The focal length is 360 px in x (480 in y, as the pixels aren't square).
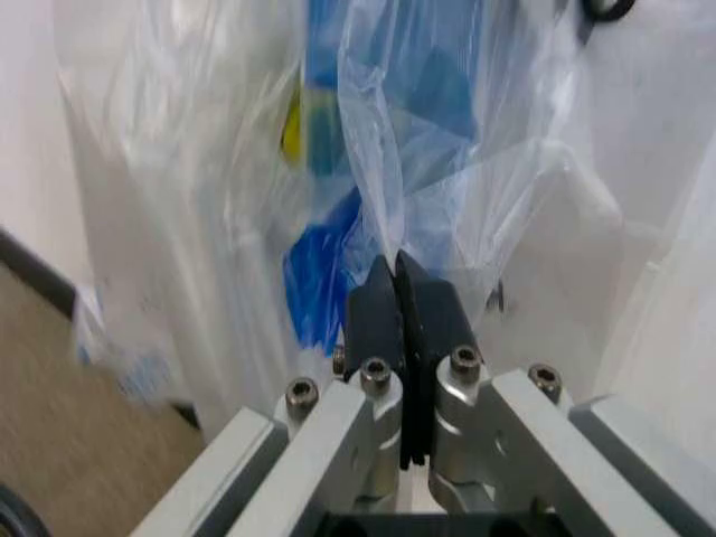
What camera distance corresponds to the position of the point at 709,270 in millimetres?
204

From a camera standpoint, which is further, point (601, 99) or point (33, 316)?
point (33, 316)

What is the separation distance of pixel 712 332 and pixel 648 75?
134 mm

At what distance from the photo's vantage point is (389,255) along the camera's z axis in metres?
0.141

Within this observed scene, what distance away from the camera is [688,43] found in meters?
0.151

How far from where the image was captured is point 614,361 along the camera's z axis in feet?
0.683

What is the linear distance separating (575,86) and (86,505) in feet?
1.721

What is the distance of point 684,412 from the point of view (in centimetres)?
23.1

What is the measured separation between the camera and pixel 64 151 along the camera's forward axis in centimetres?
42.1

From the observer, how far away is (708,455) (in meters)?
0.233

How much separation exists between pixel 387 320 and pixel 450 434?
30mm

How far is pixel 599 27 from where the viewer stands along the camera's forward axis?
0.162 meters

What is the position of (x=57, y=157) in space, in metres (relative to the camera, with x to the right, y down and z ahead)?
(-0.354, -0.100, 0.430)

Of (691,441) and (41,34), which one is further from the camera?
(41,34)

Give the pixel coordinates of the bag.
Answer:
(431,106)

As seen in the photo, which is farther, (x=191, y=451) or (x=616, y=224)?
(x=191, y=451)

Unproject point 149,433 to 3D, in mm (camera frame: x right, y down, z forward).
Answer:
(-261, 158, 460)

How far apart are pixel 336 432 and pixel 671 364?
0.844 feet
